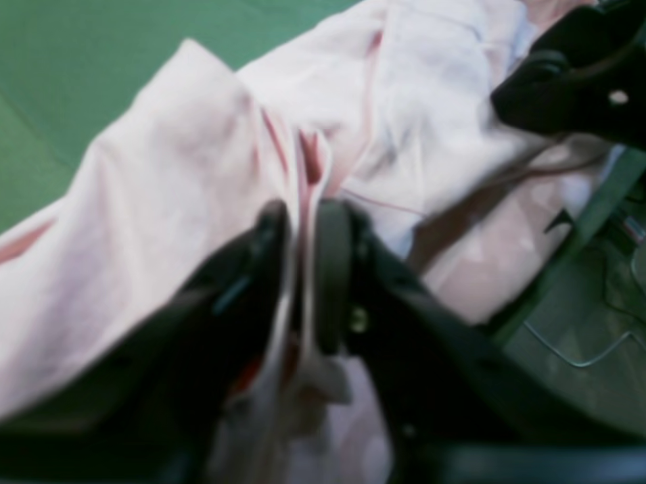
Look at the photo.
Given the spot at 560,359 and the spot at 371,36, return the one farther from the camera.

the spot at 560,359

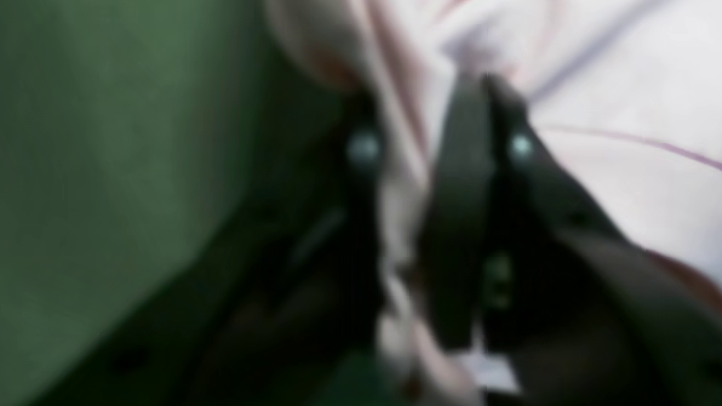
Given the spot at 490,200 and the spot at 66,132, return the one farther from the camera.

the spot at 66,132

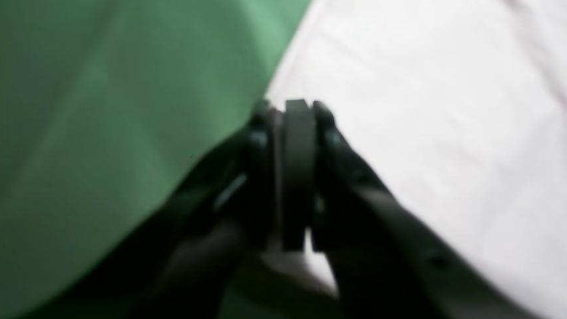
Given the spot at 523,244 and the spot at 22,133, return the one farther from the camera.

the spot at 523,244

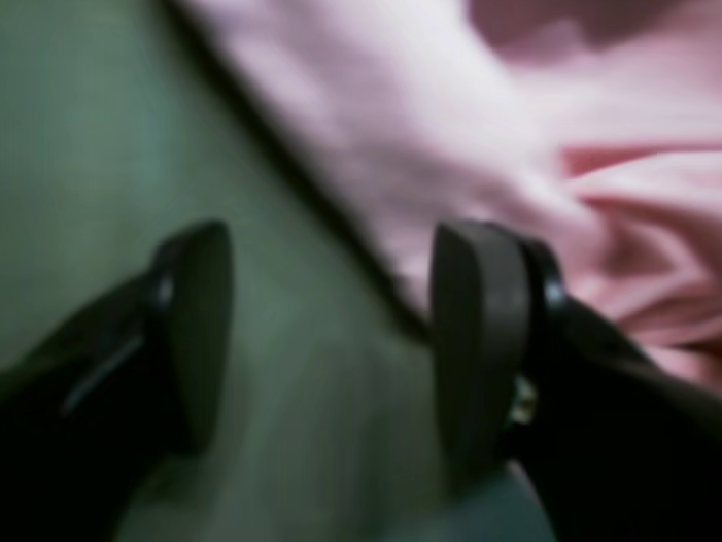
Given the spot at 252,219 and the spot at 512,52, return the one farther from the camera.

the spot at 512,52

